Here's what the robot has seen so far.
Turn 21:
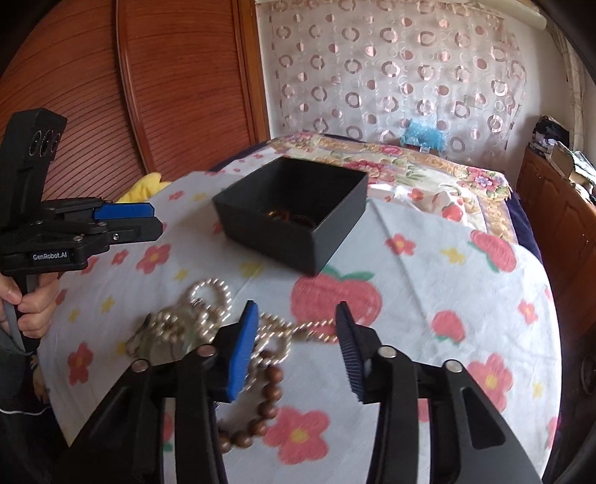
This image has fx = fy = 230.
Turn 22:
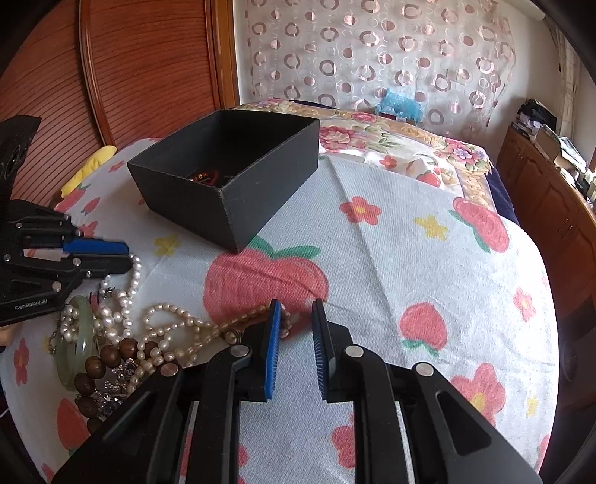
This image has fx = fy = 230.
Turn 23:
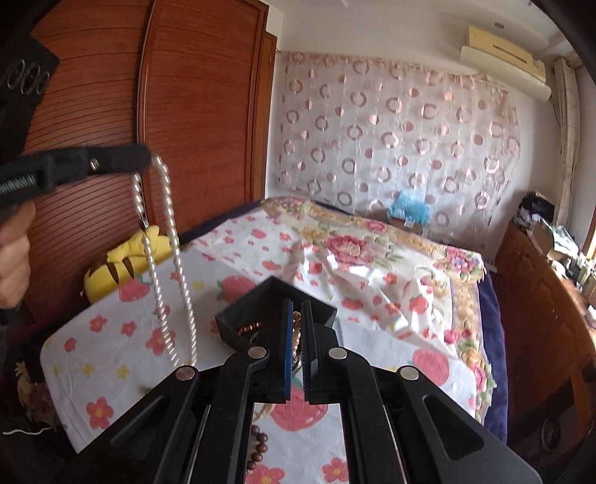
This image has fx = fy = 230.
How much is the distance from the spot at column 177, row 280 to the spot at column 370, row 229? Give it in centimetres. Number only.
113.4
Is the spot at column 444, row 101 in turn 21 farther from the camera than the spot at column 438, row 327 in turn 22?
Yes.
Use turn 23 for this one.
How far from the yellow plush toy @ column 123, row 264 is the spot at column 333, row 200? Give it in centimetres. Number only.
192.3
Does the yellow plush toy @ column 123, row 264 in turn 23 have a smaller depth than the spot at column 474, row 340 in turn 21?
No.
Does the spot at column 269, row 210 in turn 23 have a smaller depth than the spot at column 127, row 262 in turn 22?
No.
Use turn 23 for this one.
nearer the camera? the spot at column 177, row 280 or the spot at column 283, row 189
spot at column 177, row 280
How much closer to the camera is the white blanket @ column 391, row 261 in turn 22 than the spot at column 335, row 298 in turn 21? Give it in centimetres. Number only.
4.2
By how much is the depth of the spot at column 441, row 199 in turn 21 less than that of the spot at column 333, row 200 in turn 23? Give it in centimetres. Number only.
155.5
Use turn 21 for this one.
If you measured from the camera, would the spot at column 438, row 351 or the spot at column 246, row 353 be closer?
spot at column 246, row 353
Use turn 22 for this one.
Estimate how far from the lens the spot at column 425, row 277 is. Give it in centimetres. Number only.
14.1
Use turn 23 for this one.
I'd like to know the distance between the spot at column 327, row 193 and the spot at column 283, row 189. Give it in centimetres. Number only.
50.0
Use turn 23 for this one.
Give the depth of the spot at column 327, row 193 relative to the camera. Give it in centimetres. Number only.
217.8
